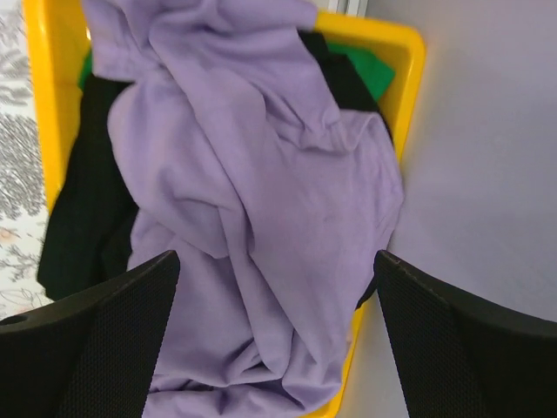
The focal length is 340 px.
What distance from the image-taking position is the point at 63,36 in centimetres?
19.6

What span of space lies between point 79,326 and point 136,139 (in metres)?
0.14

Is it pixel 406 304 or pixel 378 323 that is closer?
pixel 406 304

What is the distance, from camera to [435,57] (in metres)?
0.23

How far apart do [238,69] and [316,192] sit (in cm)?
8.9

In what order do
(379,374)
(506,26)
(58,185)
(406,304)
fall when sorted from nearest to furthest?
(406,304) < (506,26) < (58,185) < (379,374)

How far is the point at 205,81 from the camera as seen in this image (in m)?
0.19

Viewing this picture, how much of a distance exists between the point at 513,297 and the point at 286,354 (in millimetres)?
129

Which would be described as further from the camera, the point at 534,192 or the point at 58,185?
the point at 58,185

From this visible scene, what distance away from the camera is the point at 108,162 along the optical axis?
8.38 inches

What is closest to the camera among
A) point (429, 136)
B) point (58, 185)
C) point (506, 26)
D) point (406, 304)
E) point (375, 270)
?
point (406, 304)

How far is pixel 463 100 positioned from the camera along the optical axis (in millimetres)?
205

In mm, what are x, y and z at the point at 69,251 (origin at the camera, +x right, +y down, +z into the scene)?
(-133, 24, 214)

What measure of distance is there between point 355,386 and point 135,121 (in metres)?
0.30

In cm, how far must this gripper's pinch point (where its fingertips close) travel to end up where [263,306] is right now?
6.2

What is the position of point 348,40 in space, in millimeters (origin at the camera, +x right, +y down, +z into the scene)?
(47, -116, 230)

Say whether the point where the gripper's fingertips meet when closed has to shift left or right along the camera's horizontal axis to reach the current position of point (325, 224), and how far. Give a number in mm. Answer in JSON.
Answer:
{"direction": "right", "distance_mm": 31}

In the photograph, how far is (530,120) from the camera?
0.540ft

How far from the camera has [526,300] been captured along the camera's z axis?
0.17 m

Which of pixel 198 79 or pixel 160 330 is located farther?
pixel 198 79

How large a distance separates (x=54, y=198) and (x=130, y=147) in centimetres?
6.8

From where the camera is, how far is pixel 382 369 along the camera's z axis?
28.9 centimetres

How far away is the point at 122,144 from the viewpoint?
195 millimetres

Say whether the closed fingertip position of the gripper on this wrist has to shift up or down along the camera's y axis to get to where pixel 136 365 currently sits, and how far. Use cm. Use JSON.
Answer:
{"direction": "down", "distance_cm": 2.8}

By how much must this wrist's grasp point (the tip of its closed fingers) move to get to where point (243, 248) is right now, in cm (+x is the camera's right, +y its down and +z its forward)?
(-1.8, 0.0, 3.8)

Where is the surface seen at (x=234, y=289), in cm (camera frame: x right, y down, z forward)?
(-2.6, 4.4, 19.8)

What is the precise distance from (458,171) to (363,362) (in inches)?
7.84
